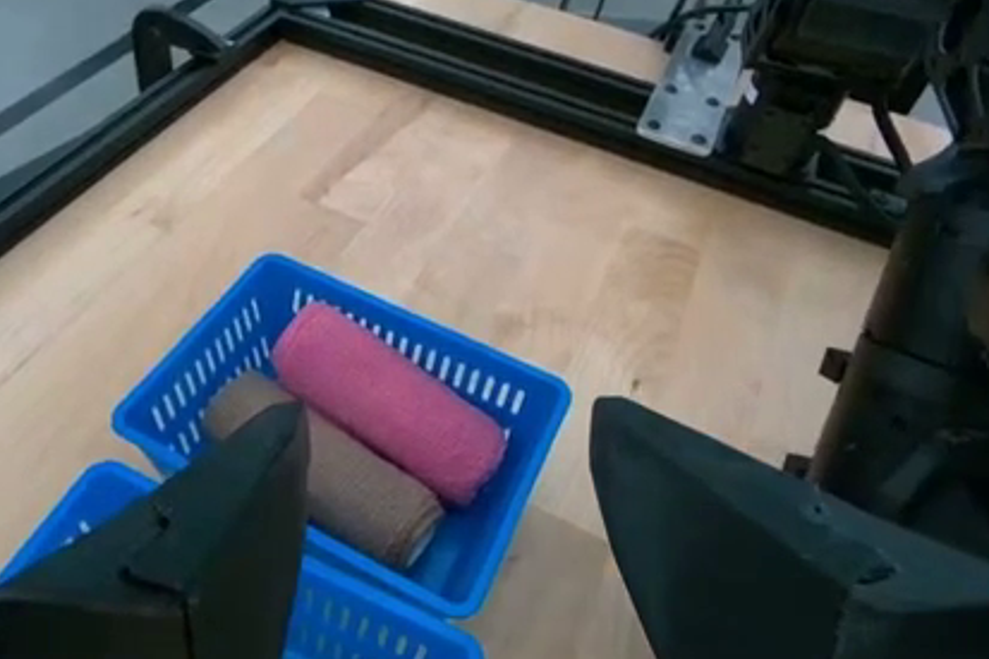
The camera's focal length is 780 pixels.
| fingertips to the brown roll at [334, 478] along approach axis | 16 centimeters |
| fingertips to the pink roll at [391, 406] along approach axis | 18 centimeters |
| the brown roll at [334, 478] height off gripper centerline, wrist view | down: 12 centimeters |
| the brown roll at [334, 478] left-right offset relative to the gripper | left: 3 centimeters |
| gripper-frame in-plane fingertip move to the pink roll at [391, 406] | left: 1 centimeter and down: 10 centimeters |
